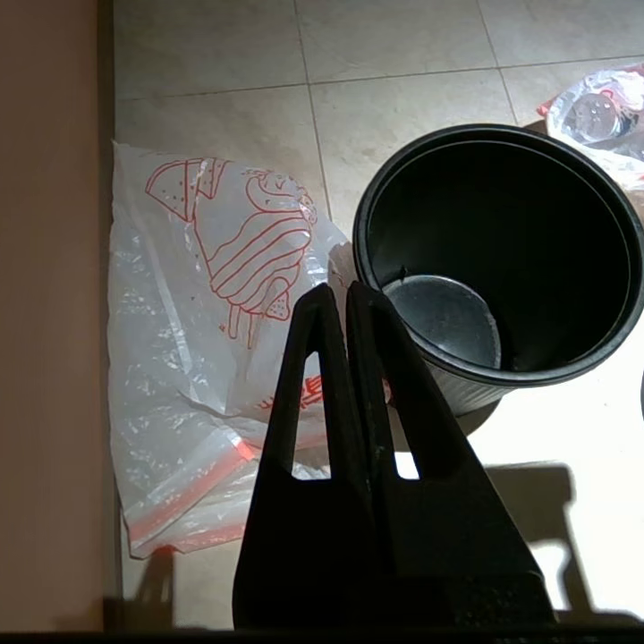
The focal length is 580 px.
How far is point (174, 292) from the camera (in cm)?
66.5
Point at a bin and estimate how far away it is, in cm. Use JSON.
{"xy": [503, 250], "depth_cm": 67.8}
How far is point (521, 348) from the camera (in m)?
0.695
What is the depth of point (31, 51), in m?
0.516
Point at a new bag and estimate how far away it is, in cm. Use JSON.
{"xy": [218, 267], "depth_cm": 64.6}
